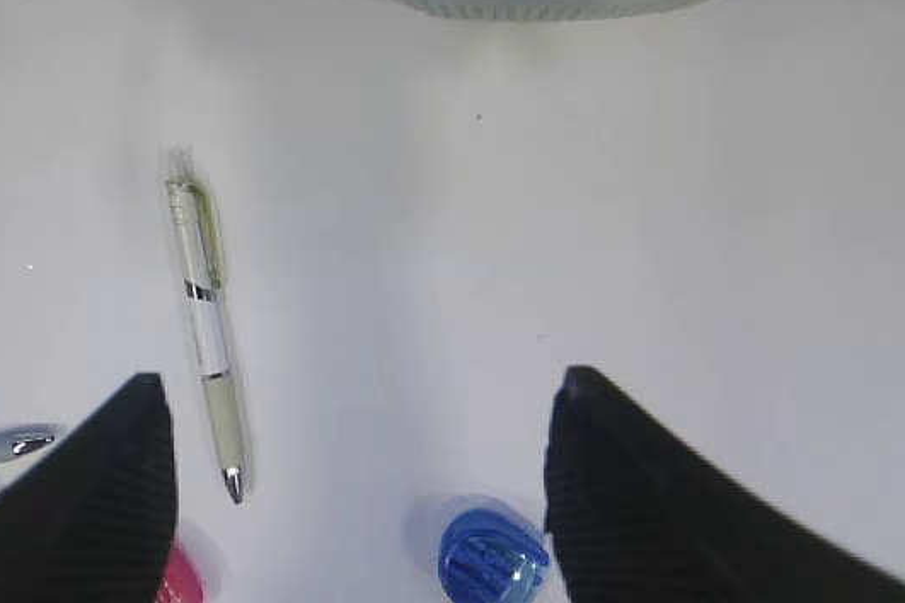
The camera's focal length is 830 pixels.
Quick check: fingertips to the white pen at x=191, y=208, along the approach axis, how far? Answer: 0.223m along the approach axis.
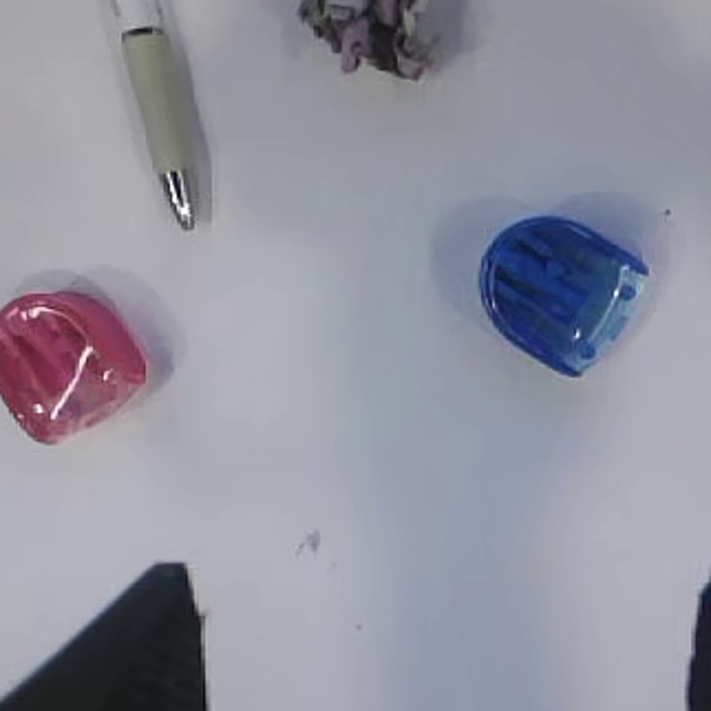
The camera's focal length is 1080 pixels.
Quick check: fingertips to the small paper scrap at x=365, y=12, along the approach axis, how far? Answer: 0.190m along the approach axis.
